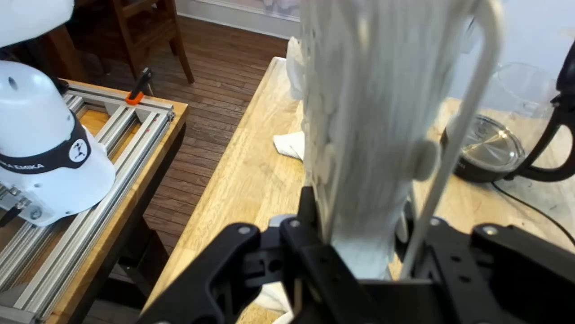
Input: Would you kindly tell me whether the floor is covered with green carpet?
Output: No, it's brown wood.
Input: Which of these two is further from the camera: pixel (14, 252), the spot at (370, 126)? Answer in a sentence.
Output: Between the spot at (370, 126) and pixel (14, 252), the one that lies farther from the camera is pixel (14, 252).
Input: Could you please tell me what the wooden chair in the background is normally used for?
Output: It is normally used for sitting on.
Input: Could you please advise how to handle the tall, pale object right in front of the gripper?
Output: Grip it firmly but gently, and keep it steady while moving it.
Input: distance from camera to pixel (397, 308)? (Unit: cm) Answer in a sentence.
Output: The depth of pixel (397, 308) is 8.7 centimeters.
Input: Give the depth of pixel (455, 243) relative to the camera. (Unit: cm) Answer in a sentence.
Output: Pixel (455, 243) is at a depth of 11.0 centimeters.
